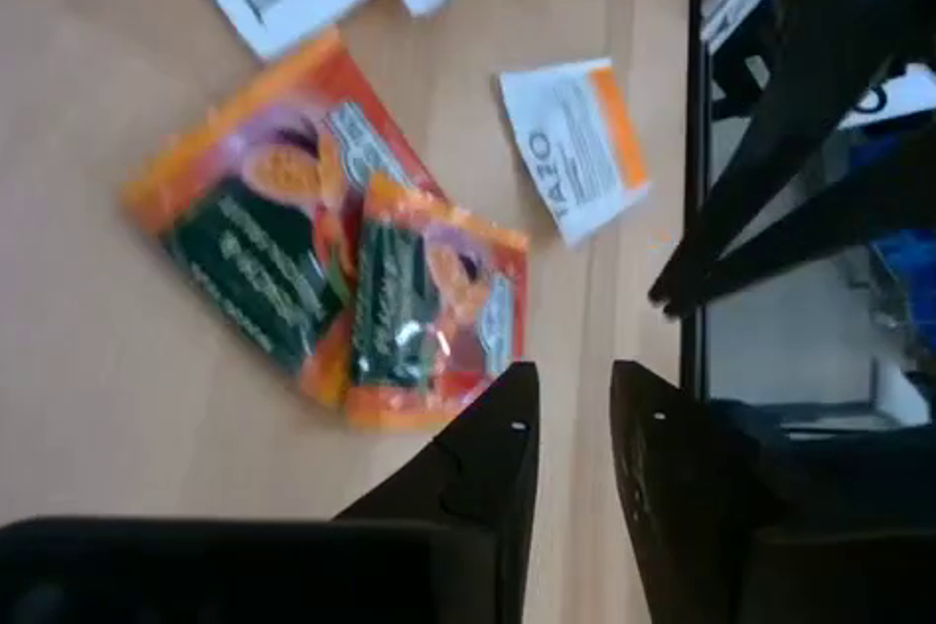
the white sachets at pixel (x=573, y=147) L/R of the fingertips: Right
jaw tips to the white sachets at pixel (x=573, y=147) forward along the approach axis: 6 inches
